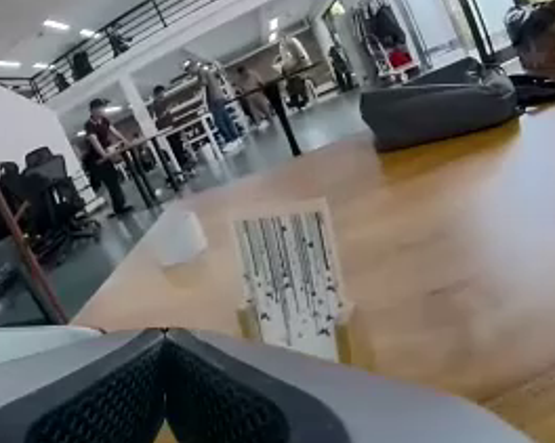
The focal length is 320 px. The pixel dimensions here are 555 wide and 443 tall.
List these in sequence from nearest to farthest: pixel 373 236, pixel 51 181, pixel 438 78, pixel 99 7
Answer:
pixel 373 236
pixel 438 78
pixel 51 181
pixel 99 7

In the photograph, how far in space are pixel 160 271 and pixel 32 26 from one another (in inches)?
255.58

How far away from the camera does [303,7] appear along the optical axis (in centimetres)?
546.8

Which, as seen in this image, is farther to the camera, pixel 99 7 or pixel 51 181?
pixel 99 7

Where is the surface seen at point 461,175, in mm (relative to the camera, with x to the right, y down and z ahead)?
(281, -61, 481)

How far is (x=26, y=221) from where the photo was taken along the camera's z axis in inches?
91.71

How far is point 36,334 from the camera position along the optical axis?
10.4 cm

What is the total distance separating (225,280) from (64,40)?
21.888 ft

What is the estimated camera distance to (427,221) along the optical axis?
1.352ft

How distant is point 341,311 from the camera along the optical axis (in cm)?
23.6

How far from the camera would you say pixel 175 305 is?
438mm

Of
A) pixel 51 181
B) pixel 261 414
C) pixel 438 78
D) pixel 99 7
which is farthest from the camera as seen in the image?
pixel 99 7

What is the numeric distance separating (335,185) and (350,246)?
9.34 inches

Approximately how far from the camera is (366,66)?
5099 mm

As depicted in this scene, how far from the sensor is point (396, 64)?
4.64m

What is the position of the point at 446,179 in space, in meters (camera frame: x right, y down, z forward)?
(0.259, -0.057, 0.489)

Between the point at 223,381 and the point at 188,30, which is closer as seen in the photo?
the point at 223,381

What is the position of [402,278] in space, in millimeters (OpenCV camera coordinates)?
(128, 58, 338)

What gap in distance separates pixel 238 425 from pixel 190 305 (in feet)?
1.22

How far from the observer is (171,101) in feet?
15.49

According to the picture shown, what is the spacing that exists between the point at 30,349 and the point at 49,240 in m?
3.30

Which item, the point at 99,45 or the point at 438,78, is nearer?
the point at 438,78

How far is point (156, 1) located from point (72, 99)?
8.452 feet
